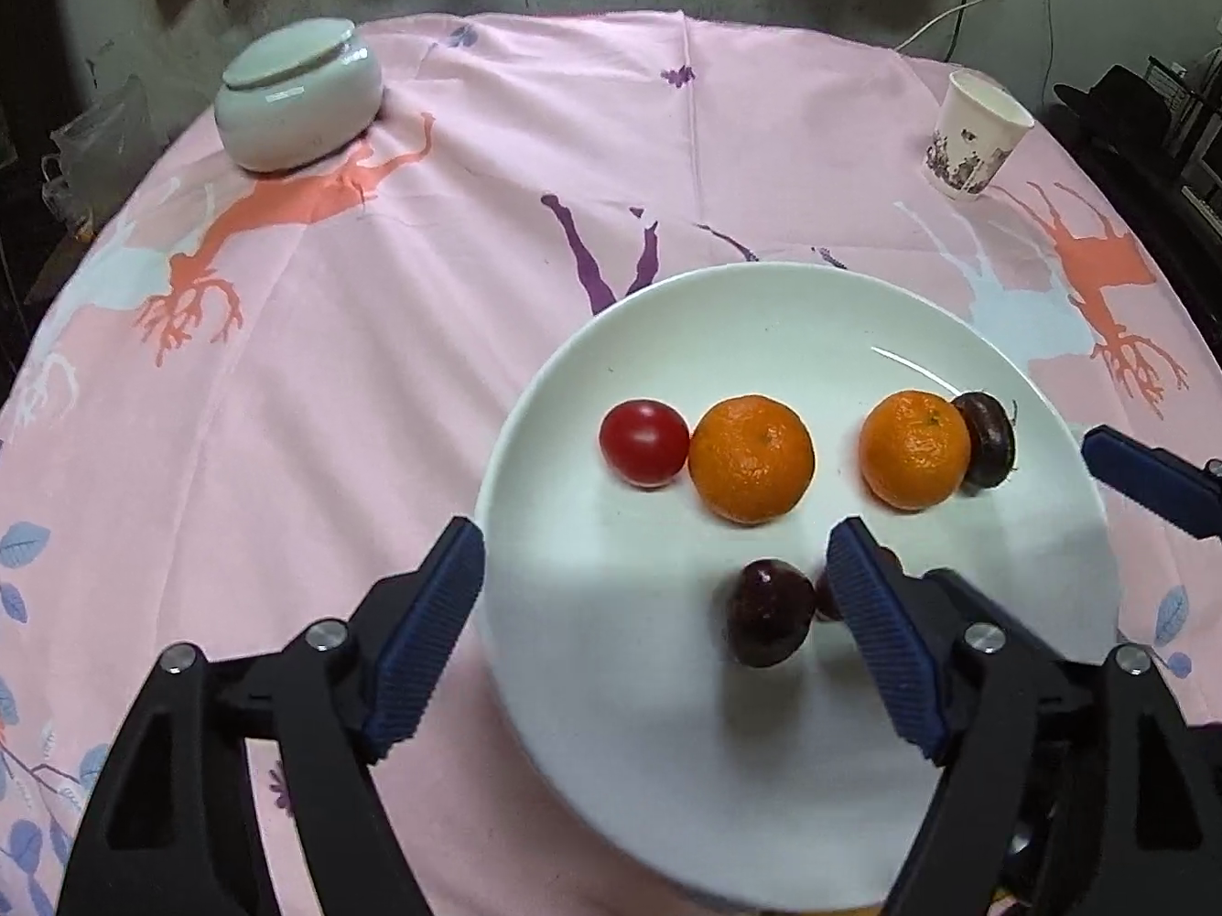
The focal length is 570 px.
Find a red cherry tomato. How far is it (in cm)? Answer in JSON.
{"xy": [643, 443], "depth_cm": 19.4}
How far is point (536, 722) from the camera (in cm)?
13.6
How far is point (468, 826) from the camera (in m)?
0.133
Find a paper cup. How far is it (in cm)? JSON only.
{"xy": [974, 133], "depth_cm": 32.3}
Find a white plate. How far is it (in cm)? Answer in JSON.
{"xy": [838, 783], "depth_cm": 14.8}
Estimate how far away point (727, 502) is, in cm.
18.7
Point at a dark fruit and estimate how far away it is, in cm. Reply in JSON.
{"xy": [988, 436], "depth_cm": 19.6}
